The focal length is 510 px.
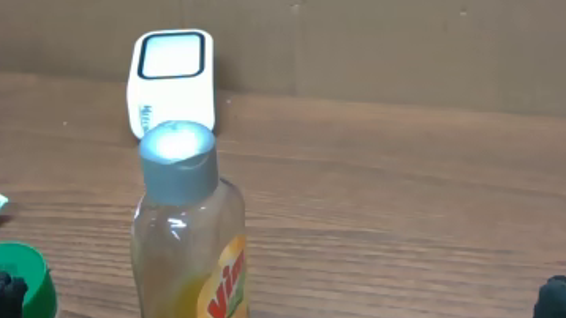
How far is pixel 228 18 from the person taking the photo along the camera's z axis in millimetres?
632

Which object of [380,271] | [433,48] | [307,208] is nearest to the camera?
[380,271]

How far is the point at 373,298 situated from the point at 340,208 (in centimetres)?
10.5

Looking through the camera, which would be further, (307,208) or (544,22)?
(544,22)

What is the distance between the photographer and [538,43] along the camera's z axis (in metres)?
0.538

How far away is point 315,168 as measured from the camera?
50.0cm

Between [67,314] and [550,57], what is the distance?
20.46 inches

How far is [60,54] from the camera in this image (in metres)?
0.740

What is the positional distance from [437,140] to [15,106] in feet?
1.702

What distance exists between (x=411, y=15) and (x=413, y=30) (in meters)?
0.019

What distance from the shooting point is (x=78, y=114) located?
2.058 feet

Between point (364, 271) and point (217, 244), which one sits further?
point (364, 271)

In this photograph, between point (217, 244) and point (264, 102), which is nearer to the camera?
point (217, 244)

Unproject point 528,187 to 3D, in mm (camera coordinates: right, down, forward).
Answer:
(222, 25, 461)

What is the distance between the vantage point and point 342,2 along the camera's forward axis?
1.900ft

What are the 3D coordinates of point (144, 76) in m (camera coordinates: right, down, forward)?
(-0.147, -0.088, 0.543)

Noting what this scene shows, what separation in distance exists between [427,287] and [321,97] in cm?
33.8

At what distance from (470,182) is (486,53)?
175mm

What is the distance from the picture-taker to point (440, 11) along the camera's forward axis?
552 millimetres

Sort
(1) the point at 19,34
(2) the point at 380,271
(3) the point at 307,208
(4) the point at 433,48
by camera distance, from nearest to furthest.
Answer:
(2) the point at 380,271
(3) the point at 307,208
(4) the point at 433,48
(1) the point at 19,34

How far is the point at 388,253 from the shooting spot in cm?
39.2

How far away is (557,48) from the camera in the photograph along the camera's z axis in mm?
536

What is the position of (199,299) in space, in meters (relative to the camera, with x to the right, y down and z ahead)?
(-0.035, 0.060, 0.226)
